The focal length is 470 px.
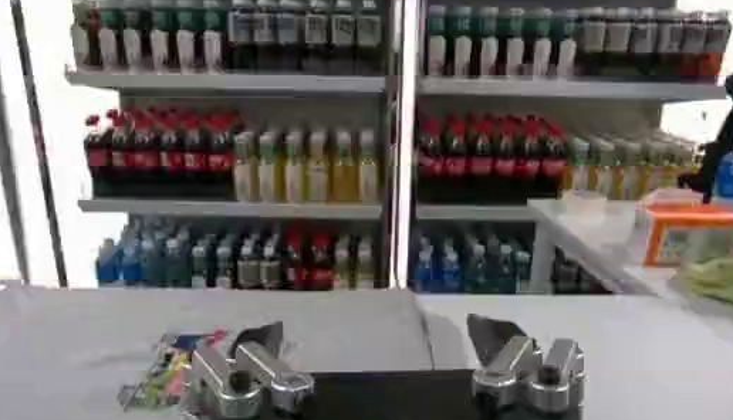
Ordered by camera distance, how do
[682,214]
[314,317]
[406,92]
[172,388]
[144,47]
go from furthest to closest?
[144,47], [406,92], [682,214], [314,317], [172,388]

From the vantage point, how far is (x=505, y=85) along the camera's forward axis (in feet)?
4.32

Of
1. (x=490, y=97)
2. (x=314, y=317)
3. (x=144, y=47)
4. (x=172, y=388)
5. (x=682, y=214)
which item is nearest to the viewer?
(x=172, y=388)

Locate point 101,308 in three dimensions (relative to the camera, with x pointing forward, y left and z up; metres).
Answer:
(0.591, 0.338, -0.126)

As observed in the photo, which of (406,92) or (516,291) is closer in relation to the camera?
(406,92)

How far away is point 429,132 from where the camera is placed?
54.43 inches

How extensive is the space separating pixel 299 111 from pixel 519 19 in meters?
0.77

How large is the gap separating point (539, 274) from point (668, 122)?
0.88 metres

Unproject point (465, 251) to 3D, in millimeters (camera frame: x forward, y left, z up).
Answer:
(1467, -309, -132)

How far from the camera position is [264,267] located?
141.4cm

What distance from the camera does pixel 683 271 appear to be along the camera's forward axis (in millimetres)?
705

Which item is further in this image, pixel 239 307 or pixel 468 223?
pixel 468 223

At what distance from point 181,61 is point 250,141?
28.4cm

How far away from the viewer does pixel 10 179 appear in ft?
6.49

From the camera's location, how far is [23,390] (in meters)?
0.43

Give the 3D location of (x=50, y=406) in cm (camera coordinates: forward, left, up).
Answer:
(40.9, 28.3, -17.6)

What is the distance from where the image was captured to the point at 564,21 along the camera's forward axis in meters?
1.31

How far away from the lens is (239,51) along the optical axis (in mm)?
1334

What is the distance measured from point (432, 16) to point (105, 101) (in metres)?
1.19

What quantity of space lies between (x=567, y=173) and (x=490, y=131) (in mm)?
257

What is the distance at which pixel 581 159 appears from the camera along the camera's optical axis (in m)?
1.37

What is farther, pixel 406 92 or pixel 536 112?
pixel 536 112

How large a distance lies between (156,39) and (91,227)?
1127mm
